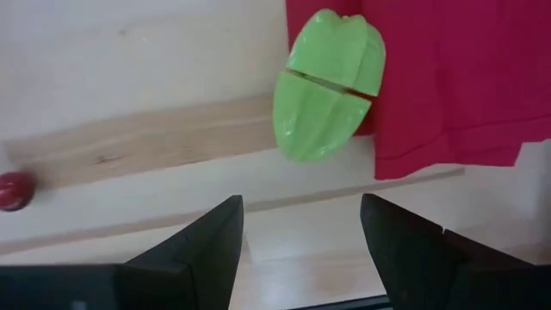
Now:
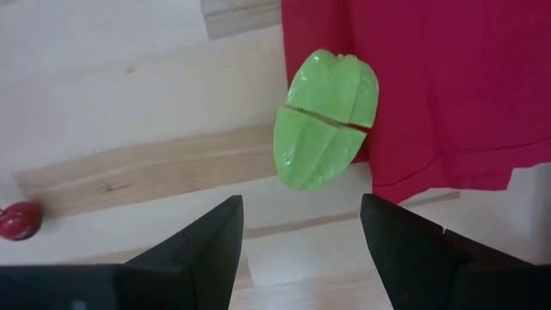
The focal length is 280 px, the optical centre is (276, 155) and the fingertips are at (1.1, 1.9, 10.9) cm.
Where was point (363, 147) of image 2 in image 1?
[368, 117]
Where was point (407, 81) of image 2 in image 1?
[416, 47]
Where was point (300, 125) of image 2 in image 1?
[301, 91]
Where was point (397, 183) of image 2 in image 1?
[401, 157]
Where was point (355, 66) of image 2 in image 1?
[361, 28]
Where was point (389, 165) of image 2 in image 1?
[394, 137]
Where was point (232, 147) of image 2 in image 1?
[231, 117]
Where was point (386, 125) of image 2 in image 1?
[392, 93]
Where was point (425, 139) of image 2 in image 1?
[433, 110]
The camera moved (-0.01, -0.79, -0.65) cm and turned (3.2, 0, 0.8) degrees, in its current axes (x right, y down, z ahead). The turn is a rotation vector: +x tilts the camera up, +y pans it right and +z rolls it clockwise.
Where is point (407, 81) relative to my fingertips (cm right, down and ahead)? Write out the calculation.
In image 1: (416, 47)
Lens distortion: small
With the camera's turn undone = (416, 47) rotated by (-3.2, 0, -0.8) degrees = (412, 63)
Parallax in y = 63 − 81 = -18 px
Pixels from centre = 63 − 155 = -92 px
Depth = (focal length × move down − pixels from centre × move ahead) / parallax = (280 × (-0.79) − (-92) × (-0.65)) / (-18) = (-221.2 − 59.8) / (-18) = -281 / (-18) = 15.6 cm
Right of the camera = (x − centre x) × depth / focal length = (407 − 276) × 15.6 / 280 = 7.3 cm
Down from the camera = (y − centre y) × depth / focal length = (81 − 155) × 15.6 / 280 = -4.1 cm
Offset = (right, down, depth) − fingertips = (7.3, -4.1, 15.6) − (1.1, 1.9, 10.9) = (6.2, -6.0, 4.7) cm
Between the fingers? no
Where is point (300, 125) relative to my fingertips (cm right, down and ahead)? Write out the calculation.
In image 1: (301, 91)
Lens distortion: small
With the camera's turn undone = (301, 91) rotated by (-3.2, 0, -0.8) degrees = (300, 107)
Parallax in y = 107 − 125 = -18 px
Pixels from centre = 107 − 155 = -48 px
Depth = (focal length × move down − pixels from centre × move ahead) / parallax = (280 × (-0.79) − (-48) × (-0.65)) / (-18) = (-221.2 − 31.2) / (-18) = -252.4 / (-18) = 14.0 cm
Right of the camera = (x − centre x) × depth / focal length = (300 − 276) × 14.0 / 280 = 1.2 cm
Down from the camera = (y − centre y) × depth / focal length = (125 − 155) × 14.0 / 280 = -1.5 cm
Offset = (right, down, depth) − fingertips = (1.2, -1.5, 14.0) − (1.1, 1.9, 10.9) = (0.1, -3.4, 3.1) cm
Between the fingers? no
